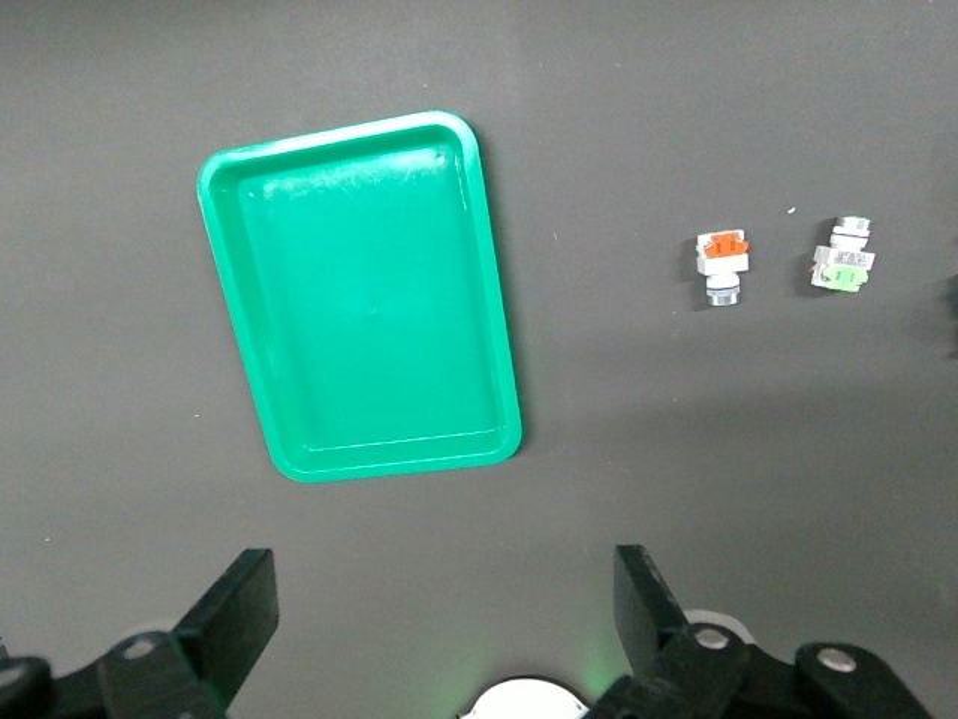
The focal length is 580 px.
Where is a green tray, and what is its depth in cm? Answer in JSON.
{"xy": [351, 235], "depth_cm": 55.3}
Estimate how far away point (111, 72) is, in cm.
53.3
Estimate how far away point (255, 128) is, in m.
0.535
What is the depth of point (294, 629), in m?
0.696
